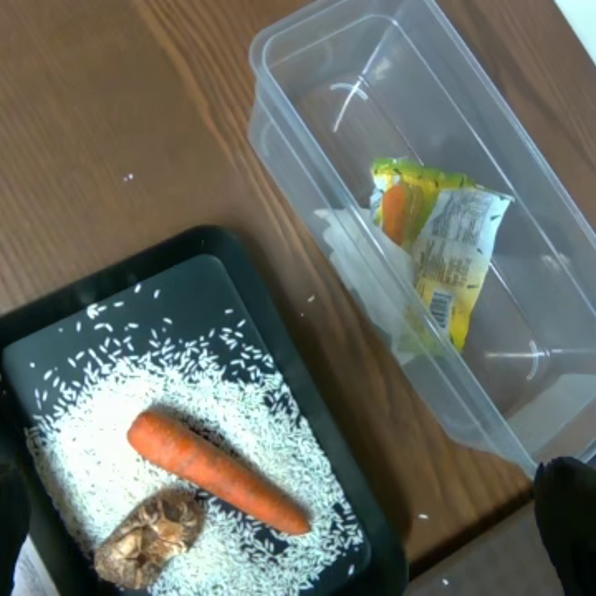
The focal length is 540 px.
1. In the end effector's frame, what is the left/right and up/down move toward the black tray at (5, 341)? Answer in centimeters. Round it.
18 to the left, 10 down
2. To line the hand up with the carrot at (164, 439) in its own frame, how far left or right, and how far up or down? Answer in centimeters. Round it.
7 to the left, 15 down
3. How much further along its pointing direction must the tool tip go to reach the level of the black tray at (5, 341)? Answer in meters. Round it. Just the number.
0.22
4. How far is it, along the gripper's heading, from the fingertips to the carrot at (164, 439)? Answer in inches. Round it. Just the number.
7
